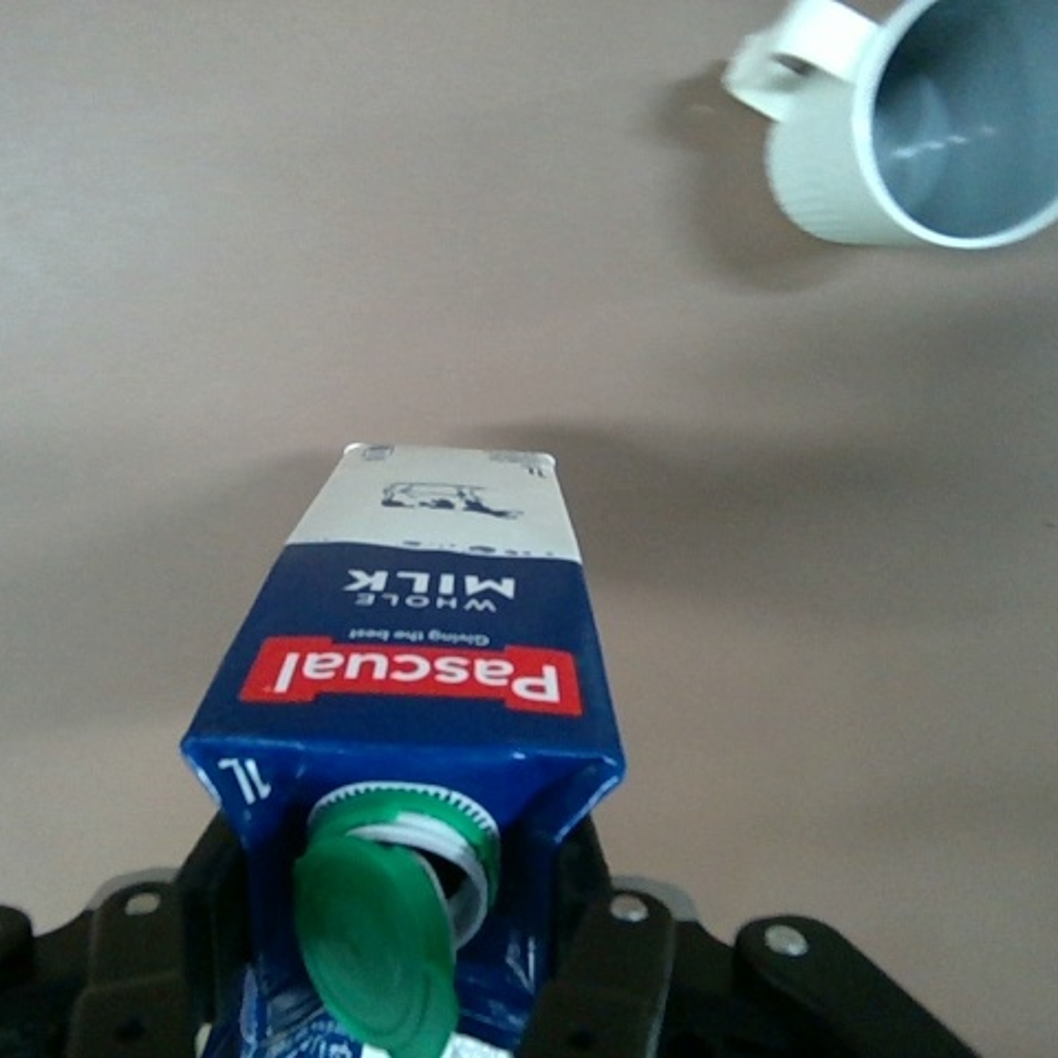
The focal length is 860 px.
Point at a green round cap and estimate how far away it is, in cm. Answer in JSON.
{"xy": [373, 920], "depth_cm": 12.2}
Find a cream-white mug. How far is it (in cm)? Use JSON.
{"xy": [955, 122], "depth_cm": 34.3}
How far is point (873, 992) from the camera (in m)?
0.10
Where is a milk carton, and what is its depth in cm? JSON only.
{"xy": [402, 739], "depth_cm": 13.1}
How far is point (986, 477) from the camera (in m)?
0.40
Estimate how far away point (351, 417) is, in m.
0.40
